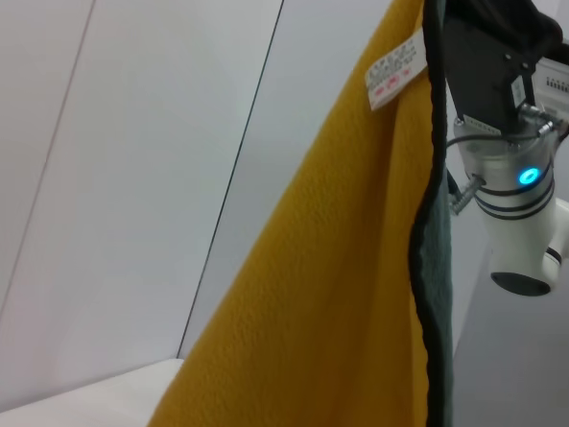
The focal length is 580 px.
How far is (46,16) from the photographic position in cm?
47.3

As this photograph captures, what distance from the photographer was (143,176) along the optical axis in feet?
2.203

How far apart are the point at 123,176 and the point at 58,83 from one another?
14.9cm

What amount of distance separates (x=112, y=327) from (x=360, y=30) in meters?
0.544

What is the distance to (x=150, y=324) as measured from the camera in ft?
2.563

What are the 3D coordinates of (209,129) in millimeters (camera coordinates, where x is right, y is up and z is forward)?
(-102, 115, 793)

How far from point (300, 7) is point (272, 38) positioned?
6.4 centimetres

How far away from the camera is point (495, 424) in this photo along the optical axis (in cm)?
80.1

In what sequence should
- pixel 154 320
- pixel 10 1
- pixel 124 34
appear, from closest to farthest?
pixel 10 1, pixel 124 34, pixel 154 320

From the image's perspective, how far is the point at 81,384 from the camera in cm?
66.3

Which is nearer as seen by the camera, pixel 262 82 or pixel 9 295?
pixel 9 295

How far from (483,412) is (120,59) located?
647 millimetres

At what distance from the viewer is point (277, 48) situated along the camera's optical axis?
905mm

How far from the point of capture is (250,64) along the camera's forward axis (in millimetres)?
863

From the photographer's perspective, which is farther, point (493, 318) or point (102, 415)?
point (493, 318)

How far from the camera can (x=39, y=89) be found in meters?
0.488

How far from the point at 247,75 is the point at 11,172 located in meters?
0.448

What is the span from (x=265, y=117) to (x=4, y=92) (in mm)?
485

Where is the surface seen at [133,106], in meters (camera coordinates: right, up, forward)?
(-0.159, 0.112, 0.618)

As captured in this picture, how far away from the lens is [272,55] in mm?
906

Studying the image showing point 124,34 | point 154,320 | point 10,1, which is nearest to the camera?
point 10,1

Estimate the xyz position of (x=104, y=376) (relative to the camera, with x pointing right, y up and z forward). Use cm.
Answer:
(-21.5, -19.5, 70.5)

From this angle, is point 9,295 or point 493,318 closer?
point 9,295
